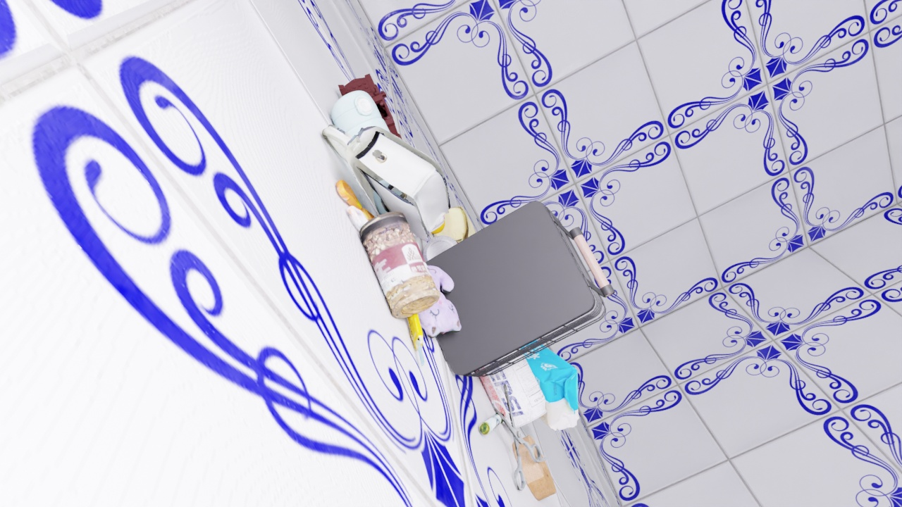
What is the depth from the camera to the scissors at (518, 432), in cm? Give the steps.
Opposite edges: (501, 387), (528, 482)
Real size parallel to the image plane ≈ 14.0 cm
Apparent size = √((528 - 501)² + (482 - 387)²) = 99 px
Focal length ≈ 650 px
Depth = focal length × real size / apparent size = 650 × 14.0 / 99 = 91.9 cm
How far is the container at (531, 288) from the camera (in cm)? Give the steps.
Opposite edges: (436, 339), (596, 259)
Real size parallel to the image plane ≈ 24.6 cm
Apparent size = √((596 - 436)² + (339 - 259)²) = 179 px
Depth = focal length × real size / apparent size = 650 × 24.6 / 179 = 89.3 cm
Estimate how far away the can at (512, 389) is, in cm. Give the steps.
Opposite edges: (503, 369), (529, 423)
Real size parallel to the image plane ≈ 9.4 cm
Apparent size = √((529 - 503)² + (423 - 369)²) = 60 px
Depth = focal length × real size / apparent size = 650 × 9.4 / 60 = 101.8 cm
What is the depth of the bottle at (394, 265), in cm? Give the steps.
Opposite edges: (375, 217), (418, 313)
Real size parallel to the image plane ≈ 11.6 cm
Apparent size = √((418 - 375)² + (313 - 217)²) = 105 px
Depth = focal length × real size / apparent size = 650 × 11.6 / 105 = 71.8 cm
